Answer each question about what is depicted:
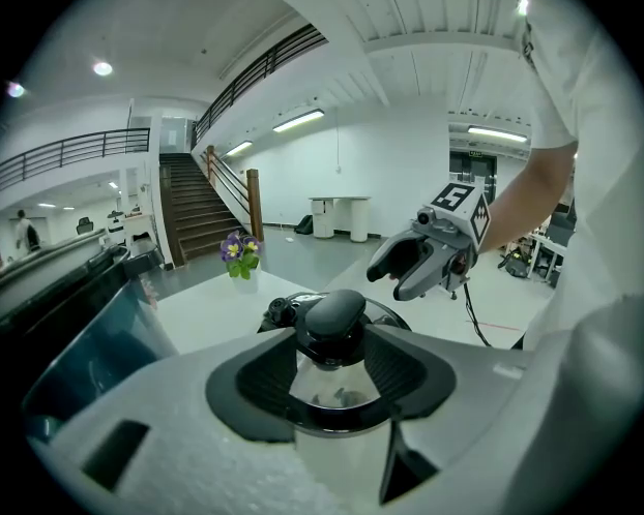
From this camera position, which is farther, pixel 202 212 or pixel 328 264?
pixel 202 212

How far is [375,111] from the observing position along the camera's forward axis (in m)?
2.026

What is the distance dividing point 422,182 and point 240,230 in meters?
3.315

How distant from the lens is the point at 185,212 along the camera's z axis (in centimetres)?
233.7

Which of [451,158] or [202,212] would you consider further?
[451,158]

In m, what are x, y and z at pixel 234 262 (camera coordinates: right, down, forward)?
(-0.192, 0.011, 0.319)

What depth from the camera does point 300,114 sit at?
99.37 inches

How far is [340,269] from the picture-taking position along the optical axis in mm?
1684

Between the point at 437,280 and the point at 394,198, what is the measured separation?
2714 mm

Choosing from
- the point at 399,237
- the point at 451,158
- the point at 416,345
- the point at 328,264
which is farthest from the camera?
the point at 451,158

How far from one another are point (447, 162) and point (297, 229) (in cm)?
306.7

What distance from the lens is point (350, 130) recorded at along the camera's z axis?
2.389 m

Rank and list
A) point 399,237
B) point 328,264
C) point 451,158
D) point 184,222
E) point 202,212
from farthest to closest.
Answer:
point 451,158 > point 202,212 > point 184,222 > point 328,264 > point 399,237

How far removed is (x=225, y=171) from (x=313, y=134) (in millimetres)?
2318

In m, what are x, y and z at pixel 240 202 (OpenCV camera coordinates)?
(-1.641, -1.107, 2.845)

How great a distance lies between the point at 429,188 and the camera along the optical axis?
206.1cm

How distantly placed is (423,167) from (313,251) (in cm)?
222.6

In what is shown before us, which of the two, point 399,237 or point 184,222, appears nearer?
point 399,237

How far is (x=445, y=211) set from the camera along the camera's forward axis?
0.582ft

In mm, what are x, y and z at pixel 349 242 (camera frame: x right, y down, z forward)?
(471, -258, 2642)

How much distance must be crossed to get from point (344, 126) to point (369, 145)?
658mm

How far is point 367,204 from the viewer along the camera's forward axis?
7.985ft

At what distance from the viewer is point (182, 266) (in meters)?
1.742
